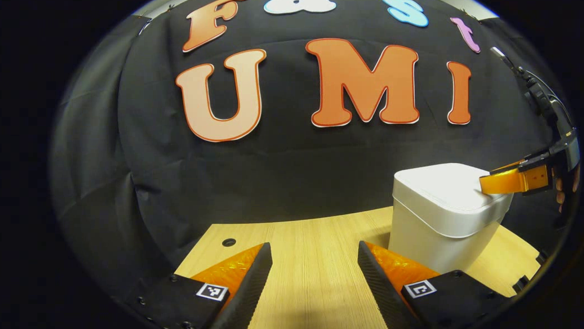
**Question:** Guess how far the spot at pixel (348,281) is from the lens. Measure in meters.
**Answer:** I'd estimate 0.369 m.

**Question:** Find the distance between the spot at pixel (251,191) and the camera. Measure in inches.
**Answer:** It's roughly 23.1 in from the lens.

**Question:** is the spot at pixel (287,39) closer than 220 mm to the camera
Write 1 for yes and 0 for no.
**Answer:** 0

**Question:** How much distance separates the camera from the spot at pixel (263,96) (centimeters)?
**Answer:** I'd estimate 45.5 cm.

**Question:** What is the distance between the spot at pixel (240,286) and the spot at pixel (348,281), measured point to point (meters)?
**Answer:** They're about 0.446 m apart.

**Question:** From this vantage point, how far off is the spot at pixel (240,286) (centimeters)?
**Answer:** I'd estimate 7.4 cm.

